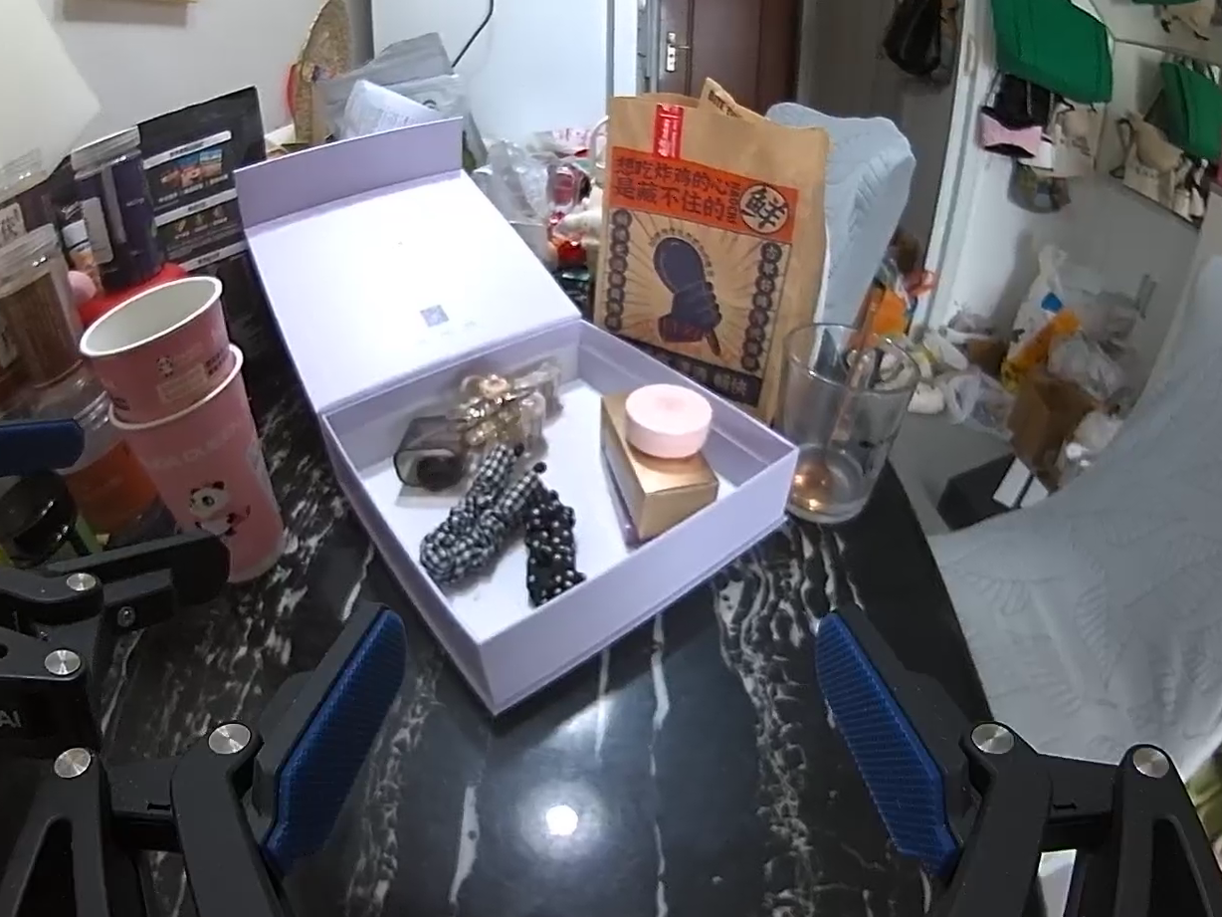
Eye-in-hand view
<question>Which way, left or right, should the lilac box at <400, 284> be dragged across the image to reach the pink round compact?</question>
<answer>Right</answer>
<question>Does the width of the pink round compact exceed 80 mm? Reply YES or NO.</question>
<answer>NO</answer>
